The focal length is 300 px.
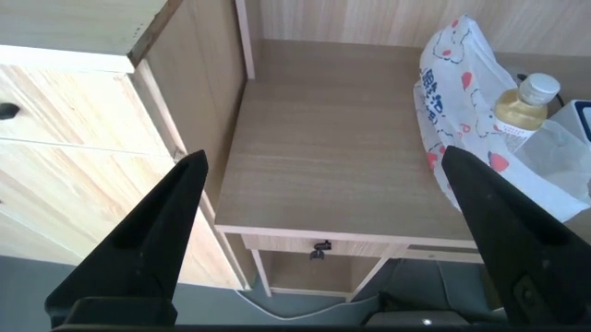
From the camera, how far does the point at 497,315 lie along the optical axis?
1.02 m

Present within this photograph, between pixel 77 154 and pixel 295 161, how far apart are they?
0.30 metres

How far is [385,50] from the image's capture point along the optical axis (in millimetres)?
687

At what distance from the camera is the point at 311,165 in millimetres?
507

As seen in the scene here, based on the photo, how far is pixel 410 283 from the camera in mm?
1073

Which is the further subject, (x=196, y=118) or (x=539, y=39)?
(x=539, y=39)

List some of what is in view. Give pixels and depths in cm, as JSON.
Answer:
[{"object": "translucent white shopping bag", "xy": [457, 83], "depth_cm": 45.7}, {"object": "bottle", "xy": [524, 104], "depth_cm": 38.9}]

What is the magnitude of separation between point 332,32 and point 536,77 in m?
0.41

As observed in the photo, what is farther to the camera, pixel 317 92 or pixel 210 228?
pixel 317 92

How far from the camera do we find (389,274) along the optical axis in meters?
1.09

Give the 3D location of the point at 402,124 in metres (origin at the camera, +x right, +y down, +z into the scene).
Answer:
(0.203, -0.090, 0.564)

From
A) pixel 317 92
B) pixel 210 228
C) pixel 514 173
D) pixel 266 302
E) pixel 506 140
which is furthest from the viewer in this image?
pixel 266 302

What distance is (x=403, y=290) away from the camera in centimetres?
105.9

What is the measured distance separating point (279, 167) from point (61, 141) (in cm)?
29.1

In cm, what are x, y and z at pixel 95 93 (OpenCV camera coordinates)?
(-18.9, -7.8, 30.2)

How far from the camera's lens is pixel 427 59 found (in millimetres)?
527

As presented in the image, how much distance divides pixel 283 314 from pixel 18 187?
2.582 ft

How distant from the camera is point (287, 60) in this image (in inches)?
26.00
